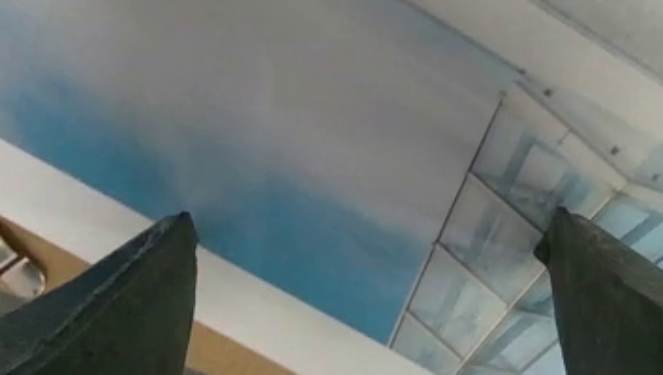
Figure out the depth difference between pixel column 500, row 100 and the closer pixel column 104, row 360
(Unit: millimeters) 40 millimeters
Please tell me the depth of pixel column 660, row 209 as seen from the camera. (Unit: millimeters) 146 millimeters
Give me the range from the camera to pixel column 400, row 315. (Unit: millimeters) 160 millimeters
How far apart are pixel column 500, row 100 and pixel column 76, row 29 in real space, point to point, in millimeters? 75 millimeters
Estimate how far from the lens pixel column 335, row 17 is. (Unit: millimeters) 138 millimeters
